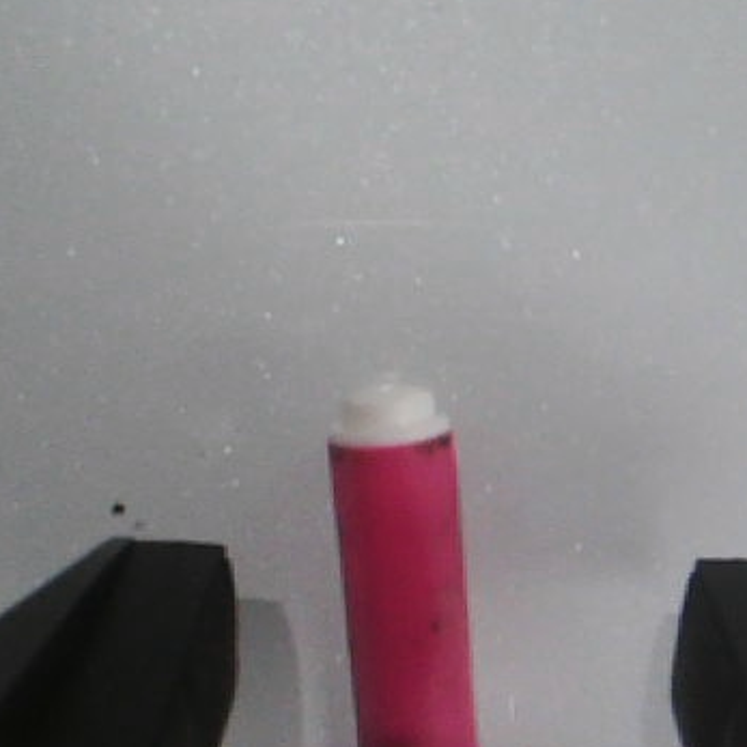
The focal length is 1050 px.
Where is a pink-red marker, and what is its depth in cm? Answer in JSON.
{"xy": [403, 670], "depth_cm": 13.6}
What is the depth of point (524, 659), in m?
0.146
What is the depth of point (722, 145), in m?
0.140
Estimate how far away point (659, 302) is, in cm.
14.2
